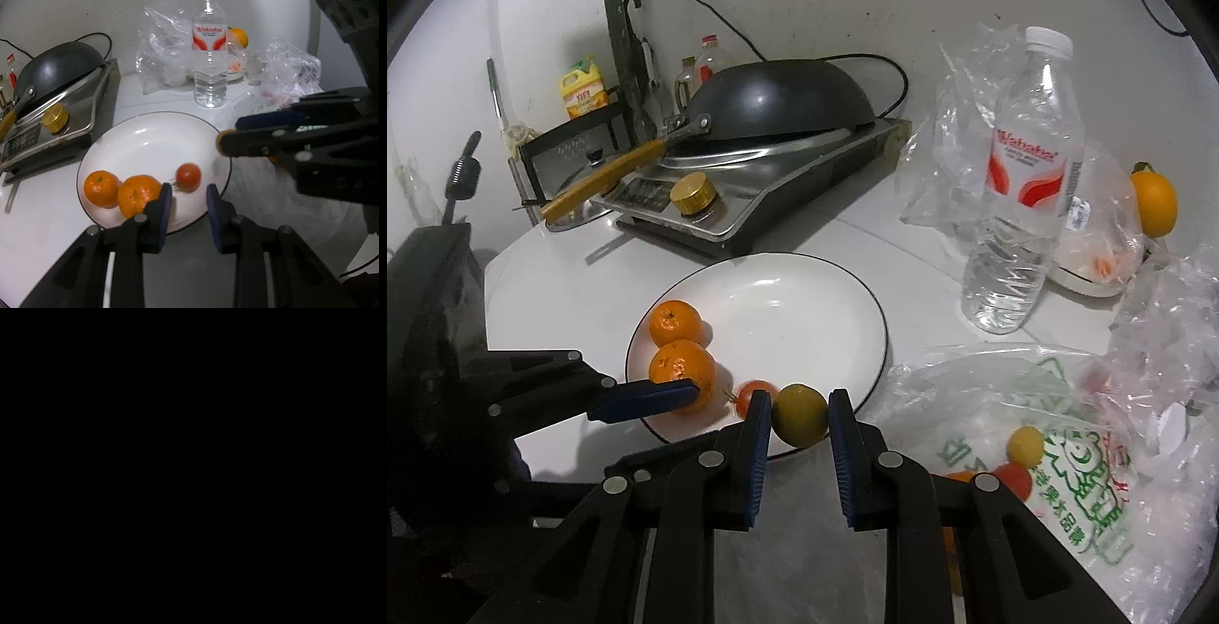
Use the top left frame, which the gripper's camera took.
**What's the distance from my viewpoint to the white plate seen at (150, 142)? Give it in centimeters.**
22.1 cm

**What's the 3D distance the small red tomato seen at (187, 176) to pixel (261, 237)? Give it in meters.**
0.098 m

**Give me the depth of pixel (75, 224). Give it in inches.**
5.6 in

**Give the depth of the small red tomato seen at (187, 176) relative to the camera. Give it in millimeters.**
152 mm

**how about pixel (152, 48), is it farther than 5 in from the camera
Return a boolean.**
true

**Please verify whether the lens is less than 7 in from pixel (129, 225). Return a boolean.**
true

